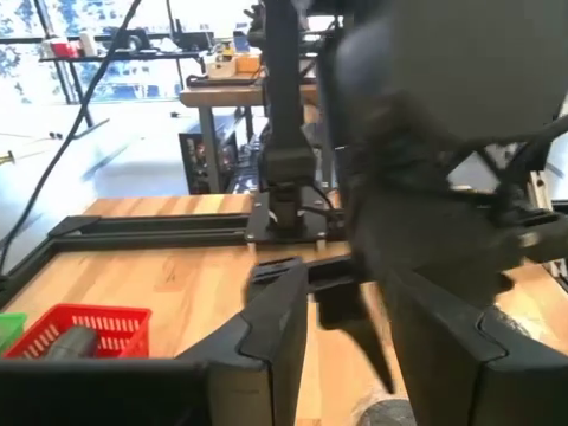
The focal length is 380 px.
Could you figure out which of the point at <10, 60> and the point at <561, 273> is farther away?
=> point at <10, 60>
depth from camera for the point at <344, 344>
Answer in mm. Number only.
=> 414
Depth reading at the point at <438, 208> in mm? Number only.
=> 163
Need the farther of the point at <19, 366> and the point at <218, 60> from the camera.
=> point at <218, 60>
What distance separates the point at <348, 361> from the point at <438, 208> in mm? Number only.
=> 280
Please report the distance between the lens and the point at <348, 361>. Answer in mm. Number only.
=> 394
